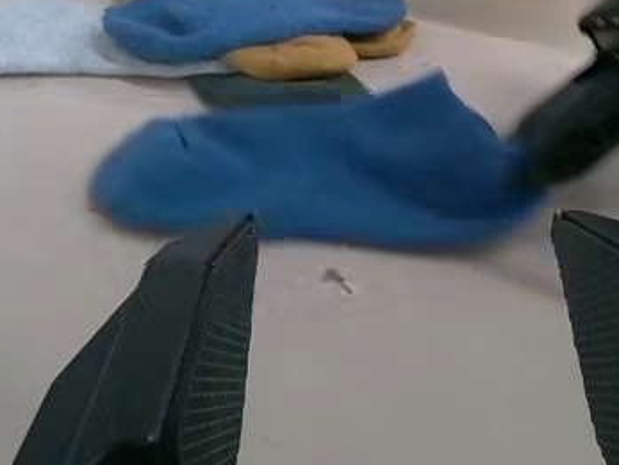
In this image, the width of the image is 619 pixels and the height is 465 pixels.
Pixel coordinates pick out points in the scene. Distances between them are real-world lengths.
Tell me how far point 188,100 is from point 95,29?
7.9 cm

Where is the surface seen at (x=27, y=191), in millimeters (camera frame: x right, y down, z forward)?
(-105, -16, 264)

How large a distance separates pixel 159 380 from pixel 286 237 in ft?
0.615

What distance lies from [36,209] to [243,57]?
126 mm

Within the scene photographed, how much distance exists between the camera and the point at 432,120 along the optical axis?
0.280 meters

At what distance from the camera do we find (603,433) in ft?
0.281

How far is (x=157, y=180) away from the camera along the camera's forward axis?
10.40 inches

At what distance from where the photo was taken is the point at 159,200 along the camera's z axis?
259mm

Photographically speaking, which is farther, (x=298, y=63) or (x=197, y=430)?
(x=298, y=63)

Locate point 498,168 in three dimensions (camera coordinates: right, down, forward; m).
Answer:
(0.073, -0.025, 0.268)

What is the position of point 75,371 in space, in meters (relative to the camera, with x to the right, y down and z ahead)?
(-0.023, 0.013, 0.070)

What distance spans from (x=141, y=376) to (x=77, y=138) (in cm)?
24.9

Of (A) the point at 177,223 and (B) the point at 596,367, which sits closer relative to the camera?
(B) the point at 596,367

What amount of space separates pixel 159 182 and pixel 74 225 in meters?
0.034

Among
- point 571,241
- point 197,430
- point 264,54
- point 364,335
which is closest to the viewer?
point 197,430

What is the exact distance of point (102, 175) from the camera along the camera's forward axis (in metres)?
0.274

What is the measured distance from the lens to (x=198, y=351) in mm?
70

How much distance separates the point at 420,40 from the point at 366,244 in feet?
0.650

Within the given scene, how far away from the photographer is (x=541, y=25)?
1.442 feet

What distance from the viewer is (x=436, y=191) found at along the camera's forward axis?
0.884 feet

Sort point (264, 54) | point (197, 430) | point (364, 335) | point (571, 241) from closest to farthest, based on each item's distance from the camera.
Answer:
1. point (197, 430)
2. point (571, 241)
3. point (364, 335)
4. point (264, 54)

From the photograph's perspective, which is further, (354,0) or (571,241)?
(354,0)

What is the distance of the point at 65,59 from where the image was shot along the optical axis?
34.0 cm
